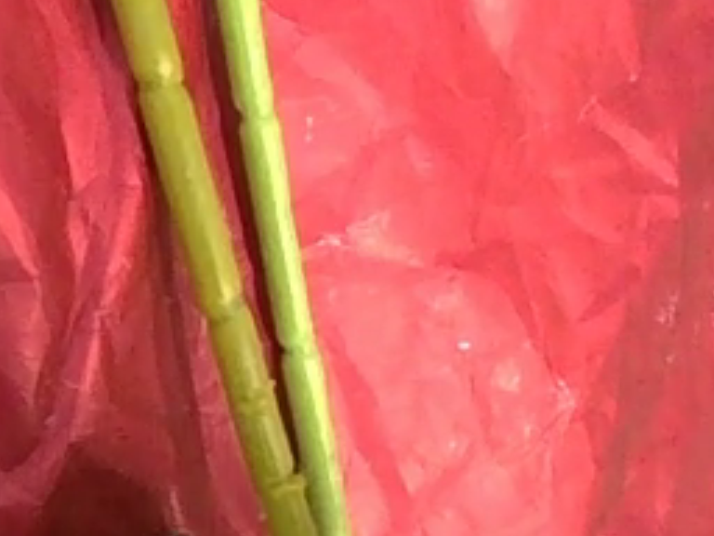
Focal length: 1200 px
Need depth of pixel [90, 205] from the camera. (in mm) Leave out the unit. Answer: 133
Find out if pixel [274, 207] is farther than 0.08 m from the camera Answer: Yes.
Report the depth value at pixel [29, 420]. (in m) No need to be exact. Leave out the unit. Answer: 0.13
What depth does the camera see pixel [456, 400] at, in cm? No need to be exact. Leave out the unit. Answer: 18
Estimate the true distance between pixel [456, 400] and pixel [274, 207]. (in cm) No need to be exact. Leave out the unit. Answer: 5
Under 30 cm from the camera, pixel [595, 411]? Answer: Yes.
